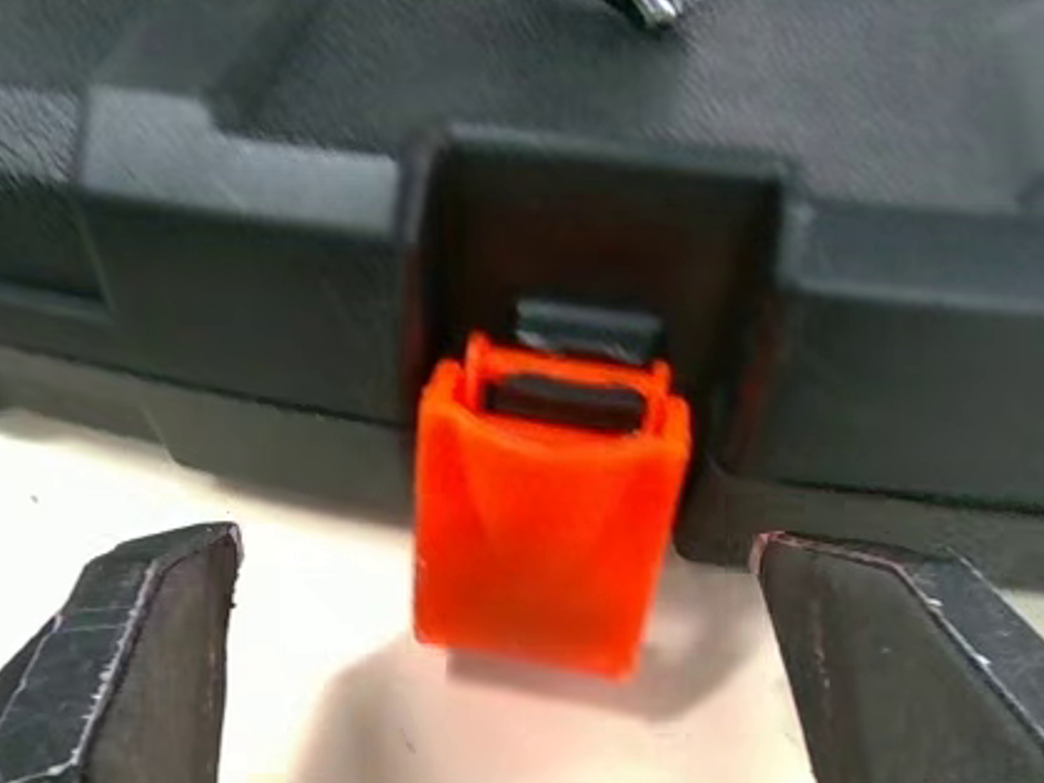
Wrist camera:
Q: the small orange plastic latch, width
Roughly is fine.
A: Maybe 3cm.
